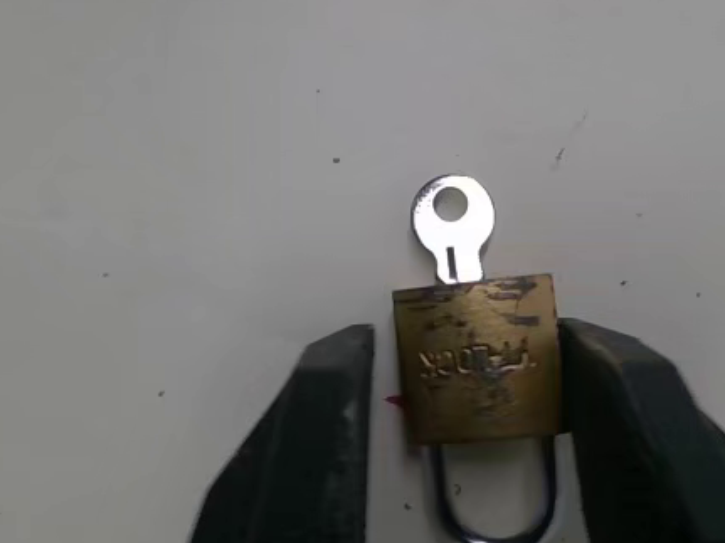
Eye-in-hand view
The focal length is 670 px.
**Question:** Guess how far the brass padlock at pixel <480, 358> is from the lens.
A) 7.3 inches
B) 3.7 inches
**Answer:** B)

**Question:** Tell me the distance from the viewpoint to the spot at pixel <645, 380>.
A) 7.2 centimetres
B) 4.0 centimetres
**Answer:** A)

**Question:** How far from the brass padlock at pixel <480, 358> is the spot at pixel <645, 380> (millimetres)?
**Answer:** 27 millimetres

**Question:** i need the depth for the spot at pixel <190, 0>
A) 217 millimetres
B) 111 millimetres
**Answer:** B)

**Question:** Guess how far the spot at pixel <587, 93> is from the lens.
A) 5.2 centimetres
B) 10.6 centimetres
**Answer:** B)

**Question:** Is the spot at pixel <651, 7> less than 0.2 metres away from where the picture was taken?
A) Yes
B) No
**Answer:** A)

